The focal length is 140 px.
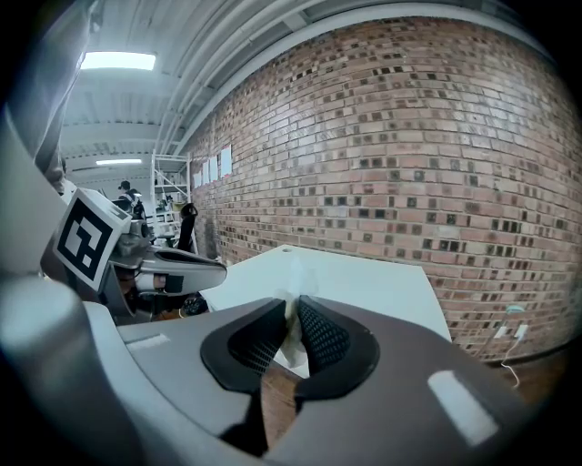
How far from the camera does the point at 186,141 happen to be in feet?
6.66

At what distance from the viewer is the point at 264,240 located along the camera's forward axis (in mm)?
1063

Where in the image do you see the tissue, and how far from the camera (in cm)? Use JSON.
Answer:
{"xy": [292, 315], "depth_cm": 10.1}

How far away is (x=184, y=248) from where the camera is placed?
4.019 feet

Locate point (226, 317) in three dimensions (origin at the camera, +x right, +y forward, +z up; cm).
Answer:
(-3.7, 6.6, -5.0)

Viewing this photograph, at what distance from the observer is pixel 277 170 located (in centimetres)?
88.1

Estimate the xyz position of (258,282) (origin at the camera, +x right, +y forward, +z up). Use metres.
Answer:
(-0.125, 0.477, -0.197)

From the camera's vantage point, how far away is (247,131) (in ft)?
3.27

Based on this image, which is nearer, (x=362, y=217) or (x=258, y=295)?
(x=258, y=295)

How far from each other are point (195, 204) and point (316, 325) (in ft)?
7.97

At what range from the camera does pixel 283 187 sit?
34.56 inches

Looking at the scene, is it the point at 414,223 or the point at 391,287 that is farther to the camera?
the point at 414,223

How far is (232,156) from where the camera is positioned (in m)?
1.16

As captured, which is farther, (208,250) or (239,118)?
(208,250)

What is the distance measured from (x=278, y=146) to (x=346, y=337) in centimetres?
101.2

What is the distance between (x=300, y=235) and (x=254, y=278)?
44.1cm

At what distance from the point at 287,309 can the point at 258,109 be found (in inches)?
52.60

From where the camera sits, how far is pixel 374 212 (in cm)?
59.5
